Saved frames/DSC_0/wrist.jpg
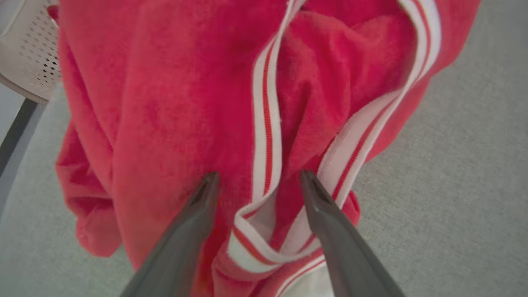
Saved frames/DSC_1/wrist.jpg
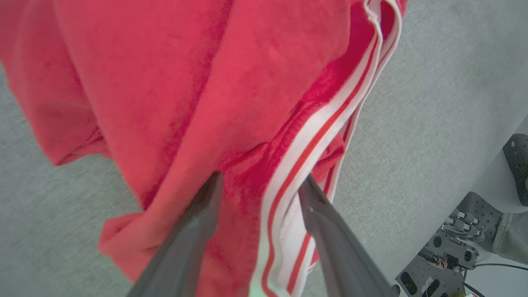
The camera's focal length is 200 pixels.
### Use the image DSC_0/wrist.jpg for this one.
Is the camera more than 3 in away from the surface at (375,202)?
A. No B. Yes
B. Yes

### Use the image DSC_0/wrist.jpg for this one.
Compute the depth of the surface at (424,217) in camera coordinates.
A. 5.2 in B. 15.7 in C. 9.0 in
A. 5.2 in

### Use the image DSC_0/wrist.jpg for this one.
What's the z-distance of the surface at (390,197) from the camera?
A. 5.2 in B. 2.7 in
A. 5.2 in

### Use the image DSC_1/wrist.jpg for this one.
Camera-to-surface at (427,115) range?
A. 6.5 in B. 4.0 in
A. 6.5 in

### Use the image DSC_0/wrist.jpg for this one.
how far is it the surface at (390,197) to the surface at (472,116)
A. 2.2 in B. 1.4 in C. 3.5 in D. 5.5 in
C. 3.5 in

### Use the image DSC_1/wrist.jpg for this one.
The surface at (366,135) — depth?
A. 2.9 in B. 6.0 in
B. 6.0 in

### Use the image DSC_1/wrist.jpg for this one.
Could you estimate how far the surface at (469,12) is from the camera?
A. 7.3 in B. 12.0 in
A. 7.3 in

